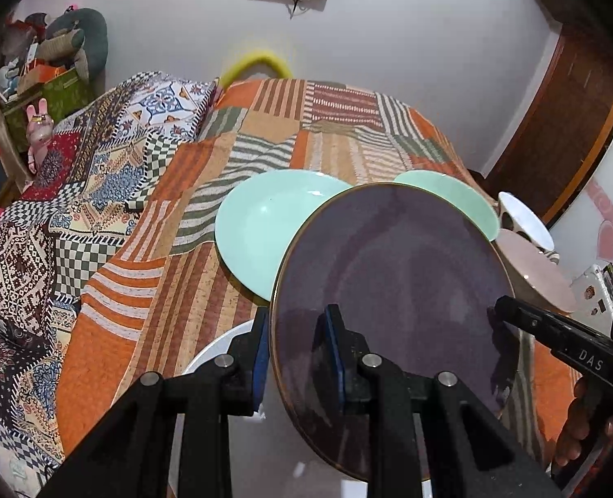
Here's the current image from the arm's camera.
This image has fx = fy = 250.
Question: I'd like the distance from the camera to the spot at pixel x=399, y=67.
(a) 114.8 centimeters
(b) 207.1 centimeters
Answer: a

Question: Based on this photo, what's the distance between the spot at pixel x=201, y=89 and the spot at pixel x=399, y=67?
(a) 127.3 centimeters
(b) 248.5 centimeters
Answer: a

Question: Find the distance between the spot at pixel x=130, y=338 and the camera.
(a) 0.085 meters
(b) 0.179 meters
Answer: b

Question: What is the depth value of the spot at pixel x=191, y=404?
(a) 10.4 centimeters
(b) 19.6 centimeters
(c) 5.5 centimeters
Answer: c

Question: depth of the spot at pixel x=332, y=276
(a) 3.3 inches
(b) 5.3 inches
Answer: b

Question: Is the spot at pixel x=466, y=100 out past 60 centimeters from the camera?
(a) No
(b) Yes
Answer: b

